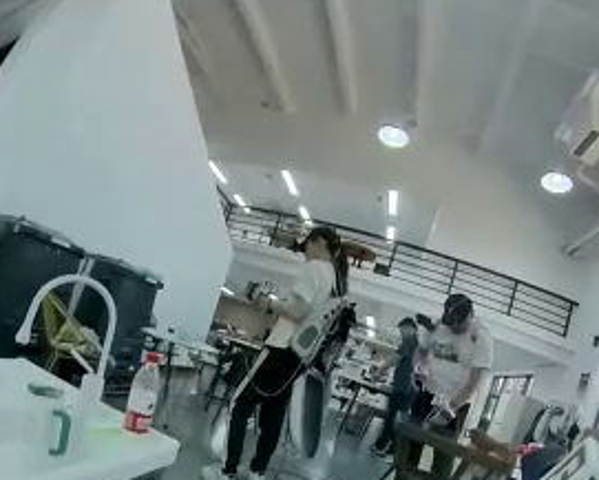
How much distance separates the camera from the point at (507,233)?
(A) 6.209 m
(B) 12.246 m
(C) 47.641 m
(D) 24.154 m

A

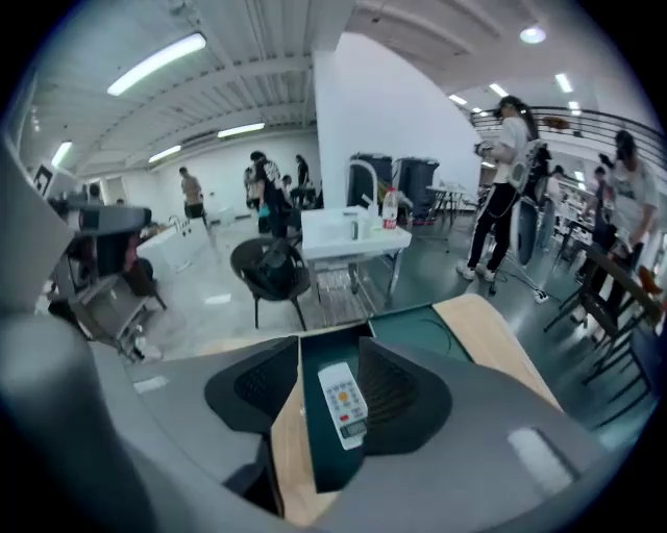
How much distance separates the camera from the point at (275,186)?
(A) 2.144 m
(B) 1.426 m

A

